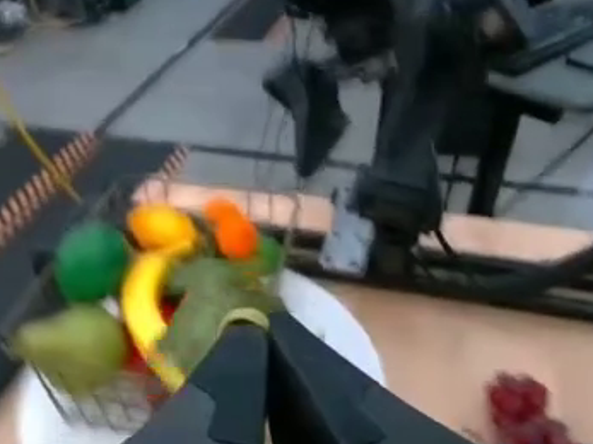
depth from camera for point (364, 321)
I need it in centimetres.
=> 63.9 cm.
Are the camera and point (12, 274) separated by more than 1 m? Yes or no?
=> Yes.
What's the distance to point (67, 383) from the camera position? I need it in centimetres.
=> 45.4 cm.
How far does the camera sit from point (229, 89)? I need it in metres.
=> 3.321 m.
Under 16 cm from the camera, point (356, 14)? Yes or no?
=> No.
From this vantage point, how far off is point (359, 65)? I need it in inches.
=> 15.3 in.
